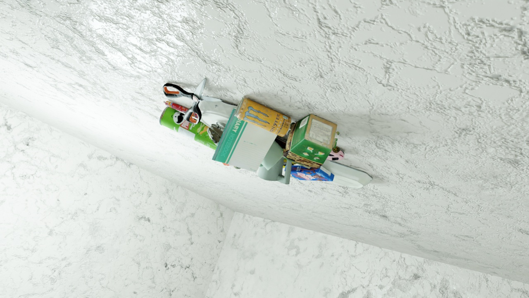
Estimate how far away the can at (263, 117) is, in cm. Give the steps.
Opposite edges: (237, 106), (289, 129)
Real span across the view: about 15.0 cm
Apparent span = sqrt((289 - 237)^2 + (129 - 106)^2) = 57 px
Focal length: about 380 px
Depth = focal length * real span / apparent span = 380 * 15.0 / 57 = 100.0 cm
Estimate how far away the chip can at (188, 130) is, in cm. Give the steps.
Opposite edges: (159, 119), (216, 146)
Real span across the view: about 21.1 cm
Apparent span = sqrt((216 - 159)^2 + (146 - 119)^2) = 63 px
Depth = focal length * real span / apparent span = 380 * 21.1 / 63 = 127.3 cm
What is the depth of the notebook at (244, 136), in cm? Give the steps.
Opposite edges: (236, 109), (213, 160)
Real span across the view: about 16.4 cm
Apparent span = sqrt((236 - 213)^2 + (160 - 109)^2) = 56 px
Depth = focal length * real span / apparent span = 380 * 16.4 / 56 = 111.3 cm
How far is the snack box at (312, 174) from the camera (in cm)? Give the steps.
Opposite edges: (291, 171), (334, 175)
Real span across the view: about 15.0 cm
Apparent span = sqrt((334 - 291)^2 + (175 - 171)^2) = 43 px
Depth = focal length * real span / apparent span = 380 * 15.0 / 43 = 132.6 cm
